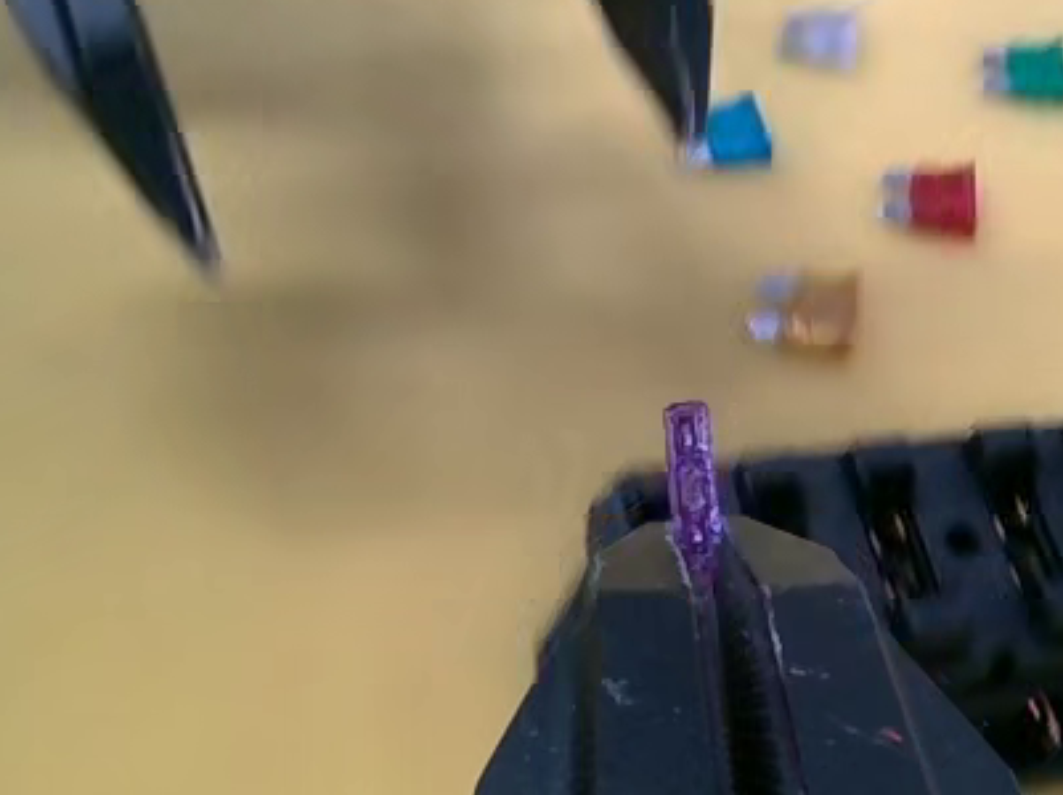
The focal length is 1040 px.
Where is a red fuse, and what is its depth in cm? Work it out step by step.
Position in the image: (934, 200)
Edge pixels: (884, 201), (976, 201)
Size in pixels = 976 - 884 = 92 px
True size ≈ 1.7 cm
Distance from the camera = focal length × true size / size in pixels = 1040 × 1.7 / 92 = 19.2 cm
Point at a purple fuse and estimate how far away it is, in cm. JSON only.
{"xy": [693, 496], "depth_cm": 9.9}
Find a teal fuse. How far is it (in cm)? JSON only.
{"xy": [1029, 72], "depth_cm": 21.3}
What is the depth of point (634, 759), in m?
0.063
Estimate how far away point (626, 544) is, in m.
0.088
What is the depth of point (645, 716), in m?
0.066
